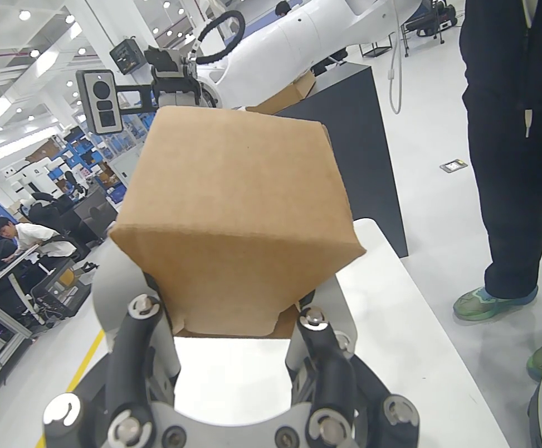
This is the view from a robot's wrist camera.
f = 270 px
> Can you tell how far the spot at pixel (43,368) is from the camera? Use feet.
About 6.1 ft
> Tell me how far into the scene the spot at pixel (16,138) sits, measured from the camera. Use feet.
About 18.6 ft
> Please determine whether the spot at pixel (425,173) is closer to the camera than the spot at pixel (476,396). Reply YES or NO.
NO
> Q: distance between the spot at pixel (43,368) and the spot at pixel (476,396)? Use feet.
About 9.3 ft
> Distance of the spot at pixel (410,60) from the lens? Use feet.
About 14.5 ft
